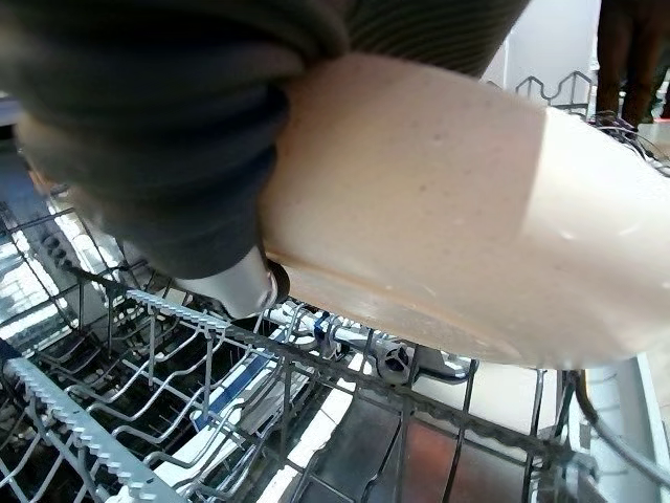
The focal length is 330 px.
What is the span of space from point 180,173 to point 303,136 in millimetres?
32

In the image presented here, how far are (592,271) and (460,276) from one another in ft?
0.09

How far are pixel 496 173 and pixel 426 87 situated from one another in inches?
0.95

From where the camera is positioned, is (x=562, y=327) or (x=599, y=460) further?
(x=599, y=460)

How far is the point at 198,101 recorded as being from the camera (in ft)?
0.18

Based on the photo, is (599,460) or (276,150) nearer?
(276,150)

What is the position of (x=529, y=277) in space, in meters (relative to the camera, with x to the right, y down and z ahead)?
(0.049, 0.003, 0.078)

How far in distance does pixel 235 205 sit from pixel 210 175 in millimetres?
10

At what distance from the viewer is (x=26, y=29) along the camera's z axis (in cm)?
4.3

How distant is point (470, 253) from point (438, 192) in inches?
0.65

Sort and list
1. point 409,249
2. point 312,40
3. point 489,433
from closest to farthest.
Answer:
point 312,40
point 409,249
point 489,433

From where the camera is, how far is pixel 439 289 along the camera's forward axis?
8.7 centimetres

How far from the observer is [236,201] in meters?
0.07

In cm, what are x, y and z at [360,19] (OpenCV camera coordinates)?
(0.8, -4.6, 6.2)

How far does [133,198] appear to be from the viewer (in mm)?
64

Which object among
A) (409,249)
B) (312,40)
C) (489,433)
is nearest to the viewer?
(312,40)

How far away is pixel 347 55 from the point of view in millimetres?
69

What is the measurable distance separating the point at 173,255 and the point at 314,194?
0.04m

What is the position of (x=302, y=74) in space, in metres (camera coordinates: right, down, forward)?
(-0.003, -0.039, 0.068)

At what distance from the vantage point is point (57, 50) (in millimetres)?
45

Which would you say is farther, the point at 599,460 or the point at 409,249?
the point at 599,460

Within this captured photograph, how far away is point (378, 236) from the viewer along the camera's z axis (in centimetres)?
8.5

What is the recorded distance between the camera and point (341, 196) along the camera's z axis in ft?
0.28
